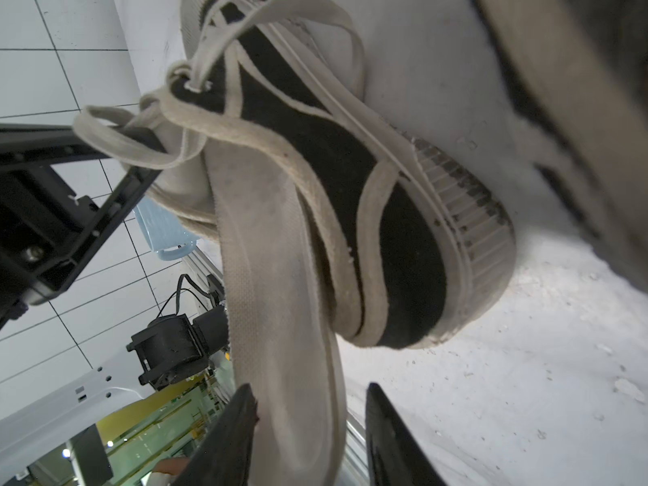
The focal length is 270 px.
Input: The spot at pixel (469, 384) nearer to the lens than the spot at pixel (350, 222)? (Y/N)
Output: N
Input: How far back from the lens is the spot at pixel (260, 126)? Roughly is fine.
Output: 87 millimetres, roughly.
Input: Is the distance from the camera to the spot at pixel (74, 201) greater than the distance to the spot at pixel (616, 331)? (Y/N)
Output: Y
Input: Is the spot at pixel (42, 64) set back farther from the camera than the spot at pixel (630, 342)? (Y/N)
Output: Y
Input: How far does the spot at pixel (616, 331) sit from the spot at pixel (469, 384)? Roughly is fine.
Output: Roughly 73 millimetres.
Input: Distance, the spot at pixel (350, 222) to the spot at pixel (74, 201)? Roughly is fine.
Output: Close to 134 millimetres.
